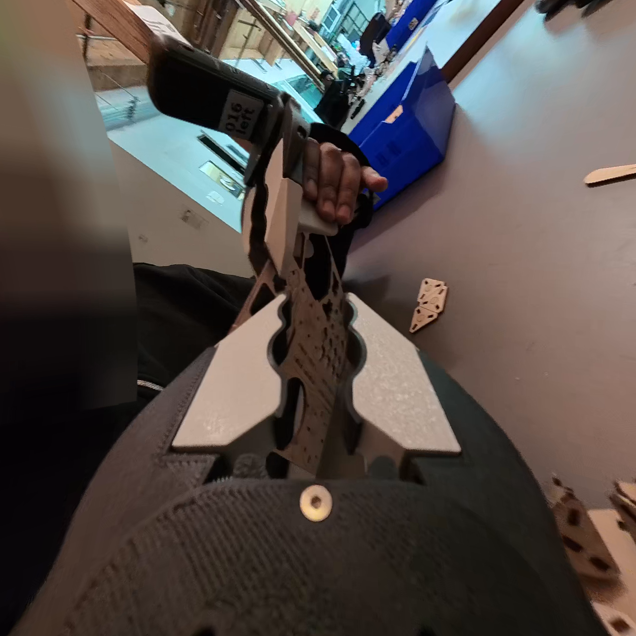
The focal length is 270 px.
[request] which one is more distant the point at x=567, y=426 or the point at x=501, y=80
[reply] The point at x=501, y=80.
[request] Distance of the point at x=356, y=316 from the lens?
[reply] ~11.2cm.
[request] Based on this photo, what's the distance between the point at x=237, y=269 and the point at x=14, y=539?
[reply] ~436.4cm.
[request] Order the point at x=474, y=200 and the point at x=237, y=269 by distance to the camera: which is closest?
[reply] The point at x=474, y=200.
